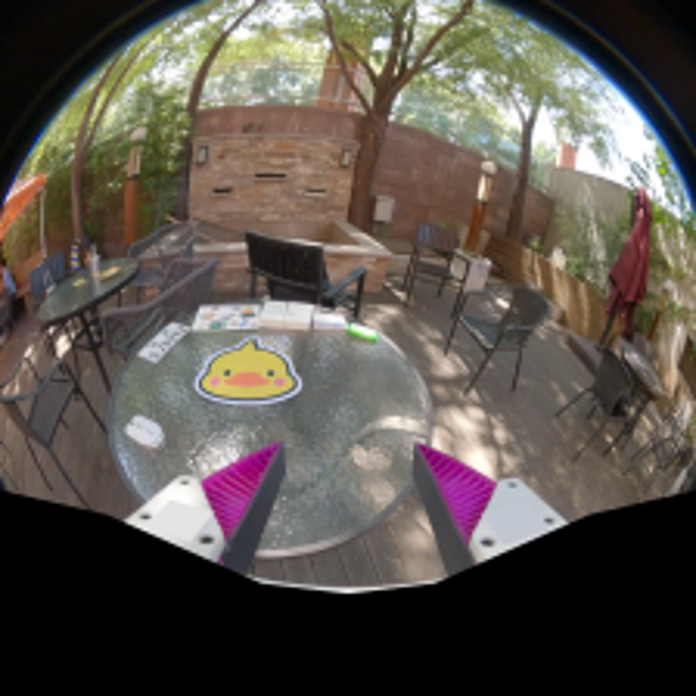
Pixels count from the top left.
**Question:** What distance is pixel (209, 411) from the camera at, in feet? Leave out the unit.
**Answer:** 1.6

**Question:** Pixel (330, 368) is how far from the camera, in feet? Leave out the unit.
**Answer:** 2.2

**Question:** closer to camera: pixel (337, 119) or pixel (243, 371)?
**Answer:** pixel (243, 371)

